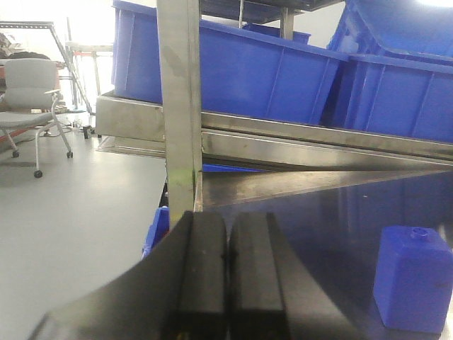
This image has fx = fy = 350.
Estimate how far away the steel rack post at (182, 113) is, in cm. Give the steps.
Real span ≈ 6.2 cm
Endpoints: (163, 115), (201, 113)
Span in pixels = √((201 - 163)² + (115 - 113)²) = 38 px
Depth = focal length × real span / span in pixels = 350 × 6.2 / 38 = 57.1 cm
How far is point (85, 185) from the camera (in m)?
2.34
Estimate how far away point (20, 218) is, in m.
1.92
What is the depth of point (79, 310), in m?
0.06
